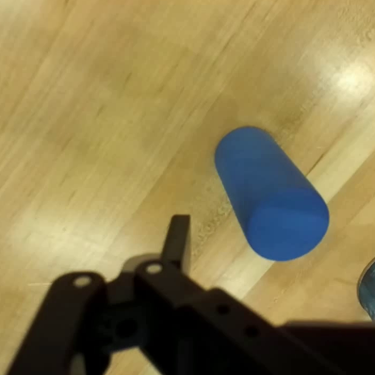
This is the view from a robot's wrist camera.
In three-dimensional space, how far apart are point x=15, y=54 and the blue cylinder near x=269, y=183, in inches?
Approximately 5.4 inches

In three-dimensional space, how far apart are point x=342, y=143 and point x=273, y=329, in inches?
Approximately 6.9 inches

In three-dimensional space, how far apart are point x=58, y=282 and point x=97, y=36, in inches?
Approximately 5.2 inches

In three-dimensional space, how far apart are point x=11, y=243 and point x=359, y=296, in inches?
Approximately 9.7 inches

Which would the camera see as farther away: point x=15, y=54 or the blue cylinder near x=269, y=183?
Point x=15, y=54

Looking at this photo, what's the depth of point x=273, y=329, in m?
Approximately 0.083 meters

